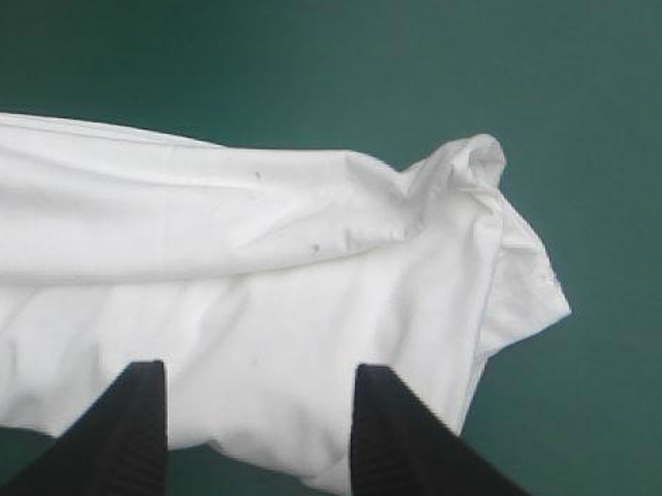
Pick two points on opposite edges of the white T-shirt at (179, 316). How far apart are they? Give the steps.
Real size ≈ 14.0 cm
Opposite edges: (173, 447), (188, 140)
Apparent size = √((188 - 173)² + (447 - 140)²) = 307 px
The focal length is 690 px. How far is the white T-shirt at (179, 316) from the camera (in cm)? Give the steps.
Distance = focal length × real size / apparent size = 690 × 14.0 / 307 = 31.5 cm
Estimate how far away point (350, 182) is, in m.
0.31
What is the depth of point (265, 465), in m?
0.29
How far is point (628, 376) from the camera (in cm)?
29.1
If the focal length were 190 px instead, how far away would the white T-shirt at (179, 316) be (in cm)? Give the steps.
Distance = focal length × real size / apparent size = 190 × 14.0 / 307 = 8.7 cm
